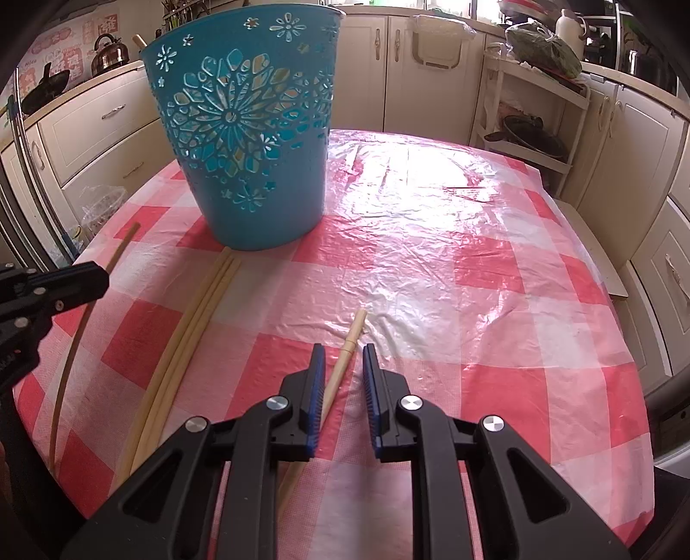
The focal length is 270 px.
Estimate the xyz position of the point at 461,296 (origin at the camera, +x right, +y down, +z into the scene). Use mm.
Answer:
(73, 5, 154)

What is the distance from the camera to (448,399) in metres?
0.11

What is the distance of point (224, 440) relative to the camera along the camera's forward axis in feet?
0.21

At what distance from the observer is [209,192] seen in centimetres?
14.3

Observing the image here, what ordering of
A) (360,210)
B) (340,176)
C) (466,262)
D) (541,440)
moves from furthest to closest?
(340,176) → (360,210) → (466,262) → (541,440)

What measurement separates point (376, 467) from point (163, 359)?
12.9 cm

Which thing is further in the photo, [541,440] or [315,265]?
[315,265]

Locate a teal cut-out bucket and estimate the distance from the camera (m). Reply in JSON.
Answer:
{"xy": [246, 142], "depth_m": 0.118}

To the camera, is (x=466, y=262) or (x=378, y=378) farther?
(x=466, y=262)

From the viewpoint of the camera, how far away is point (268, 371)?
0.13 meters

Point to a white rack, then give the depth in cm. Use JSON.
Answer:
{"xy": [527, 154], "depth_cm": 64.6}

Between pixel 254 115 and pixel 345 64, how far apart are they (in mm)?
1034

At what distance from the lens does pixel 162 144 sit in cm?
100.4

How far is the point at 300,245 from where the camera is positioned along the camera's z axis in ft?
0.61

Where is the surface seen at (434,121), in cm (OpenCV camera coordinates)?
(36.0, -67.7, 87.4)

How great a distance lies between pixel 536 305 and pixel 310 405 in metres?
0.16

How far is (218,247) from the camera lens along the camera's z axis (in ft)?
0.61

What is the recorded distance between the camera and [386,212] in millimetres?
211

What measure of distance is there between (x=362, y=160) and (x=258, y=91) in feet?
0.64
